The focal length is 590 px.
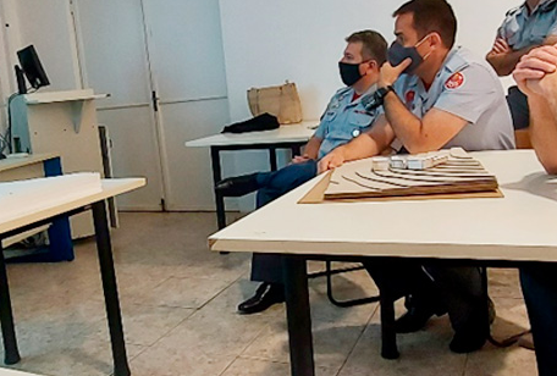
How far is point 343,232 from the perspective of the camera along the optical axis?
116 cm

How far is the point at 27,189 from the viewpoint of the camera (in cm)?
172

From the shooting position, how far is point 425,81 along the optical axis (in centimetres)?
228

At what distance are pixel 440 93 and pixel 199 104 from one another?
3044 mm

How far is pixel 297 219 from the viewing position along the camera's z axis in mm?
1313

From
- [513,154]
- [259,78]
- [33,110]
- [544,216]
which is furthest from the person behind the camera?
[259,78]

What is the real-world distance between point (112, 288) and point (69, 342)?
1.79 ft

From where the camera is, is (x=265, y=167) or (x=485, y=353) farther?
(x=265, y=167)

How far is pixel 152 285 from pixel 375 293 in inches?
45.8

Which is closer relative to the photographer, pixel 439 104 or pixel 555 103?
pixel 555 103

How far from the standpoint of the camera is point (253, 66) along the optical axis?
4511 mm

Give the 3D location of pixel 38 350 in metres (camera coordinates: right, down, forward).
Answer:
(-1.00, 0.68, 2.37)

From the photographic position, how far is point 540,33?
3.00 metres

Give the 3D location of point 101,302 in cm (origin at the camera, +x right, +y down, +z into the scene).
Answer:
(-89, 57, 289)

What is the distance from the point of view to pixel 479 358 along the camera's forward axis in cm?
215

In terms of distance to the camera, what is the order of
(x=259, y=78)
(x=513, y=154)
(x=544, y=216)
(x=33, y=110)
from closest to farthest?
(x=544, y=216) < (x=513, y=154) < (x=33, y=110) < (x=259, y=78)

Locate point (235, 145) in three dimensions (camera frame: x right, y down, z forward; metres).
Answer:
(-0.28, -0.27, 3.65)

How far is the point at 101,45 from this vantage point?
5.06 meters

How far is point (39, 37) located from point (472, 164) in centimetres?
462

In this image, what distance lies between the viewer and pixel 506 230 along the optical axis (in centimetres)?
110

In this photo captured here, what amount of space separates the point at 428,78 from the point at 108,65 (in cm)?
357

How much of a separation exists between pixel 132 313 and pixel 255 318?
61cm

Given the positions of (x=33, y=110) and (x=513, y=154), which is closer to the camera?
(x=513, y=154)
